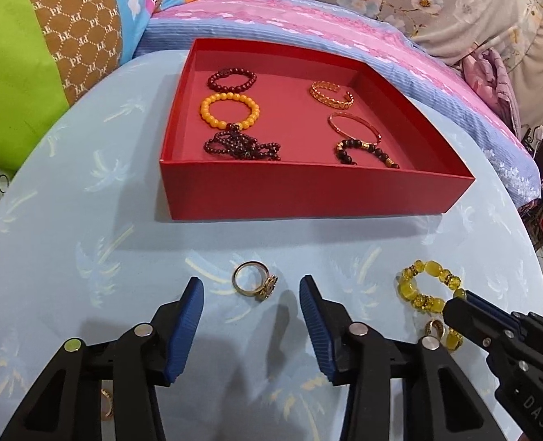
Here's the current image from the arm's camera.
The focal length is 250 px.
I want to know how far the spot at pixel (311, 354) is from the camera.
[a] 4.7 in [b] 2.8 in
[a] 4.7 in
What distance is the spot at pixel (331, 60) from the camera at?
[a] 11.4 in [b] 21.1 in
[a] 11.4 in
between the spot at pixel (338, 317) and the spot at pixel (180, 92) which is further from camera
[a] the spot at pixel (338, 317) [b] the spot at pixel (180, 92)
[b] the spot at pixel (180, 92)
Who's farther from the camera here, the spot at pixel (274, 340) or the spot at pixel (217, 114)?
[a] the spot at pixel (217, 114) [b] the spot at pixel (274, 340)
[a] the spot at pixel (217, 114)
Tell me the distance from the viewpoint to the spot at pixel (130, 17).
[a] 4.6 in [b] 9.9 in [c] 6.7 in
[b] 9.9 in
